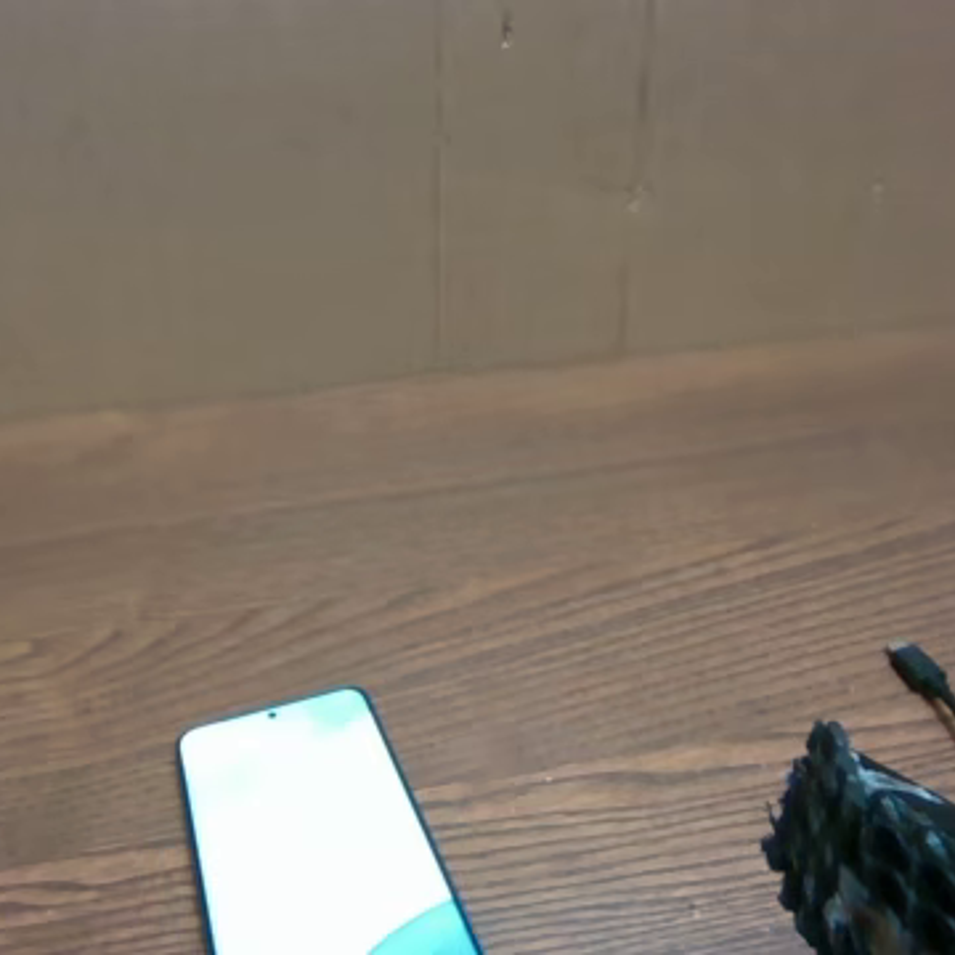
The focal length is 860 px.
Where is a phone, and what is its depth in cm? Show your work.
Location: (324, 884)
Opposite edges: (196, 864), (420, 819)
Size in the image = √((420 - 196)² + (864 - 819)²) = 228 px
Actual size ≈ 7.5 cm
Distance = focal length × actual size / size in the image = 860 × 7.5 / 228 = 28.3 cm
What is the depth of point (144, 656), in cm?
38.3
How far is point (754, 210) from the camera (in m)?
0.643
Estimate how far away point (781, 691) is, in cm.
34.9
